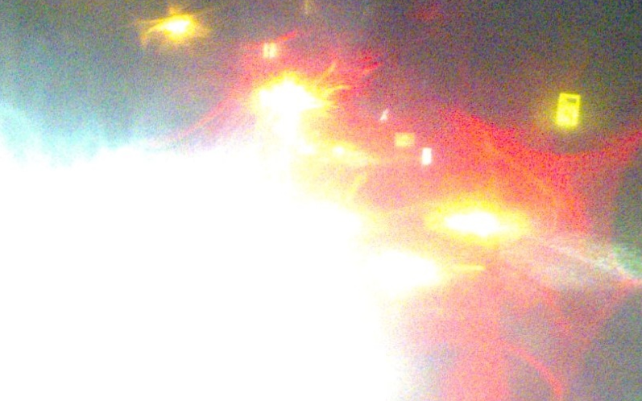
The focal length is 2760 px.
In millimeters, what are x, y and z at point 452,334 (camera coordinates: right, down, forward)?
(1156, 1171, 24297)

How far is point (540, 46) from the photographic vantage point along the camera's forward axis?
182 ft

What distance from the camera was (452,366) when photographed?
24.3 m

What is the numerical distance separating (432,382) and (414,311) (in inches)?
25.5

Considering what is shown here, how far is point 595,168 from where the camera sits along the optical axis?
55203 mm

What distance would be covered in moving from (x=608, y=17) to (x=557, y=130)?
8.13 feet

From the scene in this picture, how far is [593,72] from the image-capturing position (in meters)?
55.2

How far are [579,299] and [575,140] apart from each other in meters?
31.3

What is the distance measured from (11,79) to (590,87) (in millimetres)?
11772

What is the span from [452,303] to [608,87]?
31450mm

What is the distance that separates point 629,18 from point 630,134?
2295 mm

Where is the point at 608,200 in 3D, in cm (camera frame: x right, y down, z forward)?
(577, 1, 5524)

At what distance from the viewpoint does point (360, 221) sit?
24432 mm

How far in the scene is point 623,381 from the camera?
19228 millimetres

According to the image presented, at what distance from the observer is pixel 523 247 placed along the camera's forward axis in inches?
956

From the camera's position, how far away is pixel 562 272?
2420 cm

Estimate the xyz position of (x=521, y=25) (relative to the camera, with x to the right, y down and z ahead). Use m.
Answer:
(4.03, -3.49, 55.25)

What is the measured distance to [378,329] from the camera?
24.2 meters
